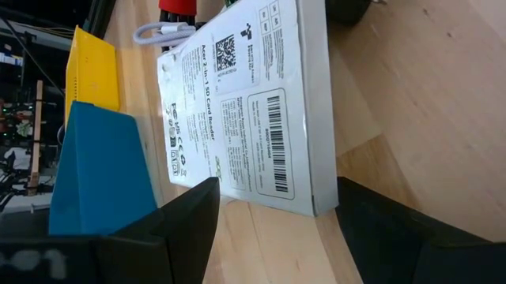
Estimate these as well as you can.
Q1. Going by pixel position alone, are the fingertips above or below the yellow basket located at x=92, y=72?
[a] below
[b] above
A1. a

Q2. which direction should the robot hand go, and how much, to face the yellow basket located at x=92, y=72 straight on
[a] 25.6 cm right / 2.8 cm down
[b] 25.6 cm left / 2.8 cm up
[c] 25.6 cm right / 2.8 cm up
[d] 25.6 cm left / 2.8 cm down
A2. b

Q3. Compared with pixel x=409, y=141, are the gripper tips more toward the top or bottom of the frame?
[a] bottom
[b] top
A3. a

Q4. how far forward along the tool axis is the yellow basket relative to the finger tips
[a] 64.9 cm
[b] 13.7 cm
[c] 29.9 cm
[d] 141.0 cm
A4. c

